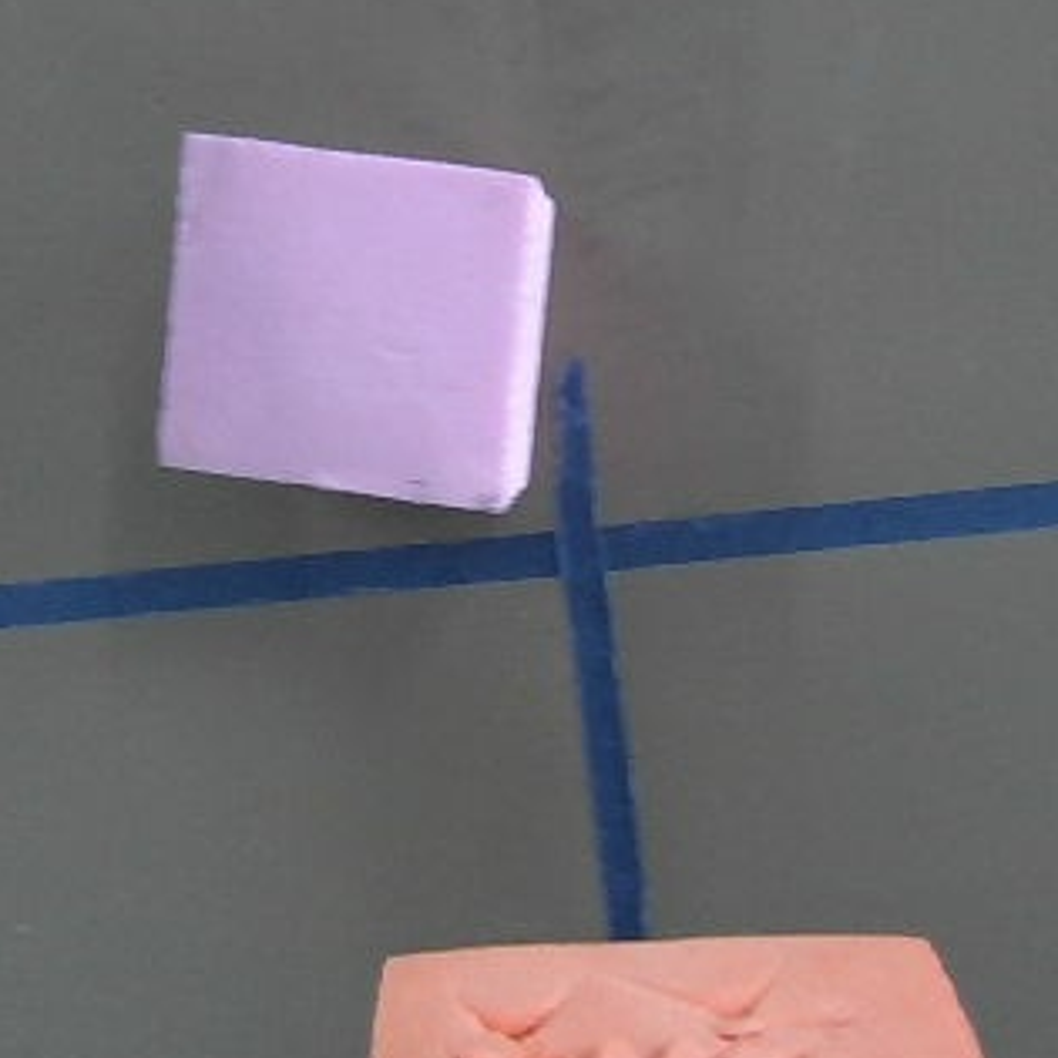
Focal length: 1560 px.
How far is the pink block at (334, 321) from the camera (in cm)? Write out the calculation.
Real size ≈ 6.6 cm
Edges: (171, 301), (538, 346)
Size in pixels = √((538 - 171)² + (346 - 301)²) = 370 px
Distance = focal length · real size / size in pixels = 1560 · 6.6 / 370 = 27.8 cm
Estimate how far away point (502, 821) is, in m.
0.339
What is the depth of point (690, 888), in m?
0.338
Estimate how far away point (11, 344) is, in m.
0.337
